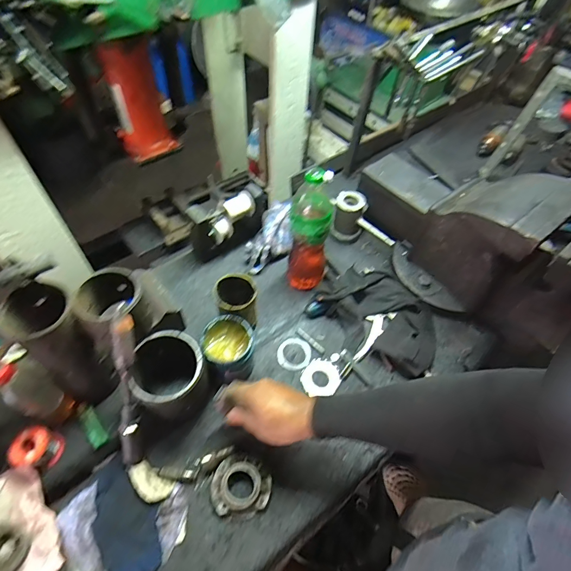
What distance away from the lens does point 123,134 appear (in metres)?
0.840

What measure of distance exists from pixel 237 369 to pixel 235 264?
28.9 cm

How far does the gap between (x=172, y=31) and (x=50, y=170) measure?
5.975 feet

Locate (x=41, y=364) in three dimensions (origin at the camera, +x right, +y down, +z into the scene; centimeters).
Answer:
(-35.5, 11.5, 53.4)

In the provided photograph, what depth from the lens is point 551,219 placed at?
0.549 meters

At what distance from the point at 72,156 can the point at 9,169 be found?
164.8 cm

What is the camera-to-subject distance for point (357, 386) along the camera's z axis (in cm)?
67.9

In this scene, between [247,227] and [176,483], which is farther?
[247,227]

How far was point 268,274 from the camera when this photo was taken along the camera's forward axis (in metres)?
0.813

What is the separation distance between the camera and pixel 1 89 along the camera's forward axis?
499 millimetres

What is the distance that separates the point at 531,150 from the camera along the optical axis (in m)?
1.167

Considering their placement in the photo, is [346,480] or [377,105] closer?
[346,480]

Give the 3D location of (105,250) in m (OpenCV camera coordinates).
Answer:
(-0.562, -0.109, 1.142)

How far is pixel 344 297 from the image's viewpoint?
72.8 centimetres

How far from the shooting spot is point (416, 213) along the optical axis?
754 mm

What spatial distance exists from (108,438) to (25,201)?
444mm

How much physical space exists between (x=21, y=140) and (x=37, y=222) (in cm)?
159.9

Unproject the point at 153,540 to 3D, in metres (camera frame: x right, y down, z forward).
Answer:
(-0.191, 0.371, 0.532)

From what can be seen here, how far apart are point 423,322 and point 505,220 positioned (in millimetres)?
254

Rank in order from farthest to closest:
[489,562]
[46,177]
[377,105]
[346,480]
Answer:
[46,177]
[377,105]
[346,480]
[489,562]

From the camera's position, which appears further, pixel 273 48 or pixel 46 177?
pixel 46 177

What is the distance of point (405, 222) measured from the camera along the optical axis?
791 millimetres

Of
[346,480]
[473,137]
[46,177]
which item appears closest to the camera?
[346,480]
